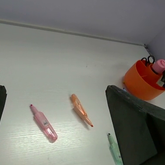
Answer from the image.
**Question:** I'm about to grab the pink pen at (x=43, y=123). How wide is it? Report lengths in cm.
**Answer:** 3.0 cm

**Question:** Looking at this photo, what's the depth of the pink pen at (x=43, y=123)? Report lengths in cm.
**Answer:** 45.4 cm

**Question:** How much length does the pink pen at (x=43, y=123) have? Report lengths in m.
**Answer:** 0.118 m

